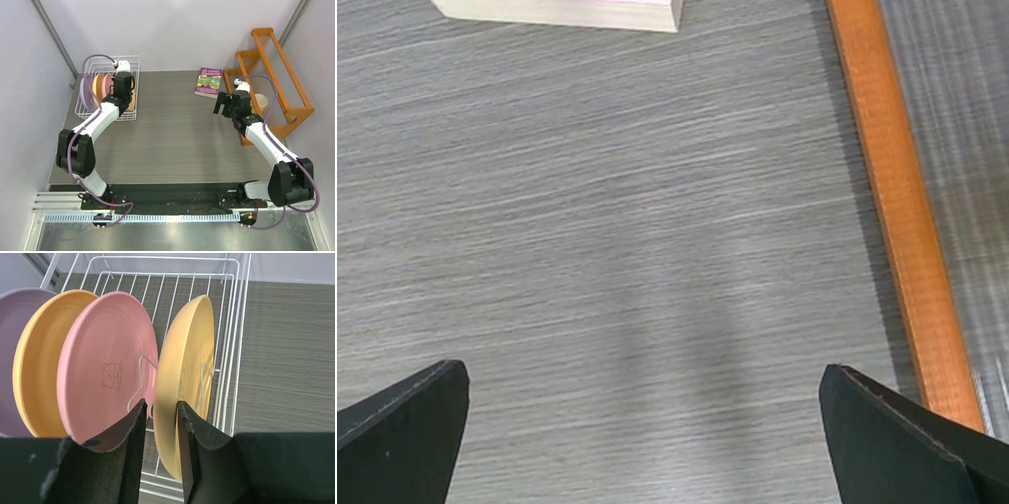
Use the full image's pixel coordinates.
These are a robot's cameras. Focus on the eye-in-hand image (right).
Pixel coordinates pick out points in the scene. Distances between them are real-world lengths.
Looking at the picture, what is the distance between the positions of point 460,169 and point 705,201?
0.13 meters

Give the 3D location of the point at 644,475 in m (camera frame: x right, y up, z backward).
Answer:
(-0.014, -0.104, -0.279)

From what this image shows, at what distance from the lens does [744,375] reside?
282 mm

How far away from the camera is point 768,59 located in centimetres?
30.7

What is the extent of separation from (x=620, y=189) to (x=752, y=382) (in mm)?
113

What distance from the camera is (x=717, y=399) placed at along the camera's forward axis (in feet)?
0.92

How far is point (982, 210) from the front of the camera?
279 millimetres

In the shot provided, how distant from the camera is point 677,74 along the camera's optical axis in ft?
1.02

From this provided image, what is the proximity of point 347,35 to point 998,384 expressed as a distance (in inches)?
14.83

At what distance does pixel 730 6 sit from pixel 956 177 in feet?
0.45

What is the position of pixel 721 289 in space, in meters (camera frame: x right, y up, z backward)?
(0.022, -0.018, -0.290)

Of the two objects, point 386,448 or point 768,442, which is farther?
point 768,442

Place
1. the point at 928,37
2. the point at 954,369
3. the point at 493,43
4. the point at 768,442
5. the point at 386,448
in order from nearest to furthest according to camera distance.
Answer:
the point at 386,448 < the point at 954,369 < the point at 768,442 < the point at 928,37 < the point at 493,43

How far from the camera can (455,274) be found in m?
0.31

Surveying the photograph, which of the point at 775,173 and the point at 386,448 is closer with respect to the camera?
the point at 386,448

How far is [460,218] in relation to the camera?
1.031 feet

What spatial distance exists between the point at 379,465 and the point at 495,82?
0.26 meters

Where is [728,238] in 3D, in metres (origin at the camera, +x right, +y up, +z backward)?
(0.026, 0.006, -0.294)

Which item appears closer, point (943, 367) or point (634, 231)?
point (943, 367)

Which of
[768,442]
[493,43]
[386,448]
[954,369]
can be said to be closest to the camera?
[386,448]

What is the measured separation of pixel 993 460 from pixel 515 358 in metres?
0.24

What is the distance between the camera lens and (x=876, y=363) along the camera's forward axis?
27.5 cm

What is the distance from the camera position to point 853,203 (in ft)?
0.95
